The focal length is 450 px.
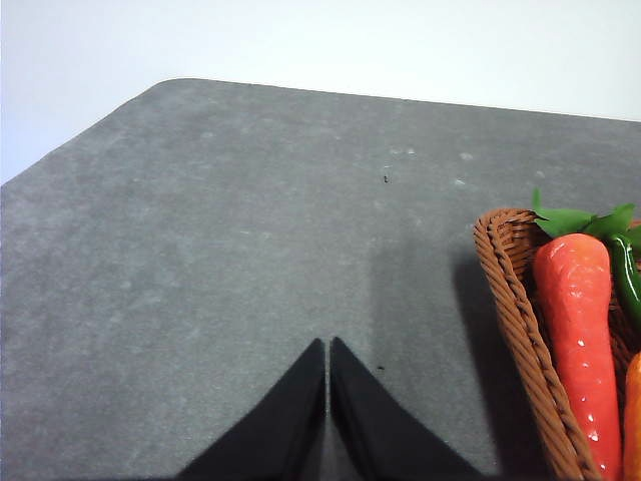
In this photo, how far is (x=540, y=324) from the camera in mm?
265

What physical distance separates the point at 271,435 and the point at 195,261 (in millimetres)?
284

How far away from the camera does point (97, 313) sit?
294 millimetres

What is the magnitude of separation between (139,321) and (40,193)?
8.01 inches

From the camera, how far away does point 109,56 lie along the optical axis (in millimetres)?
712

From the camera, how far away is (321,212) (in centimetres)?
41.8

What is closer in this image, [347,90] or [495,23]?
[495,23]

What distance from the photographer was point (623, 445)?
20.7 centimetres

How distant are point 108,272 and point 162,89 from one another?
463 mm

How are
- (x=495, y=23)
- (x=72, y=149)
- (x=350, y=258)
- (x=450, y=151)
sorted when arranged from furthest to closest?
1. (x=495, y=23)
2. (x=450, y=151)
3. (x=72, y=149)
4. (x=350, y=258)

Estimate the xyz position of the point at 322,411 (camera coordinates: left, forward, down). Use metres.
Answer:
(0.003, 0.106, 0.040)

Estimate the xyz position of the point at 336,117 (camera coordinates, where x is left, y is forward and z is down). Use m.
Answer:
(-0.004, 0.642, -0.172)

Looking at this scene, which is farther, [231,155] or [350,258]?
[231,155]

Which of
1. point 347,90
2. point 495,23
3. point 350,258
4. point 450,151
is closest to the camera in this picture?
point 350,258

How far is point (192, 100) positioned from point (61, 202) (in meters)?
0.313

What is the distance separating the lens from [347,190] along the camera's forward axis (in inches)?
17.99

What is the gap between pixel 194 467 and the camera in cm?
7.0

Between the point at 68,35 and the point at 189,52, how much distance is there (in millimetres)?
189

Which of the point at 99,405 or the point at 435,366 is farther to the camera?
the point at 435,366

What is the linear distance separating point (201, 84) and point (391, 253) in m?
0.510

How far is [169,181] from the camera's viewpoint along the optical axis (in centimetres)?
44.4

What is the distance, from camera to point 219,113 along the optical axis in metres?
0.622

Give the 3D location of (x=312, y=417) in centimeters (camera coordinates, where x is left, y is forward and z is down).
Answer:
(0.4, 8.9, 3.5)
